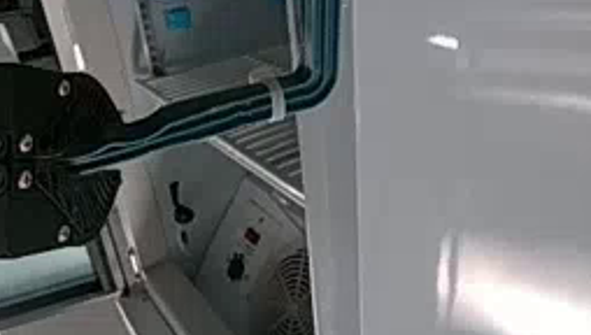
Looking at this photo, is pixel [368, 45] or pixel [554, 170] farther from where the picture was taken? Answer: Pixel [554, 170]
the camera and pixel [480, 40] less than 15 centimeters apart? Reply YES or NO. Answer: NO
Say which is more distant from the camera: pixel [247, 298] or pixel [450, 5]. Answer: Pixel [247, 298]
does pixel [492, 63] sit closer to the lens than pixel [164, 287] does
Reply YES or NO. Answer: YES
Let me check the distance from pixel [247, 298] to pixel [450, 5]. Answer: 49.9 centimeters
what is distance between pixel [368, 45] and pixel [164, 287] Answer: 54.5 centimeters
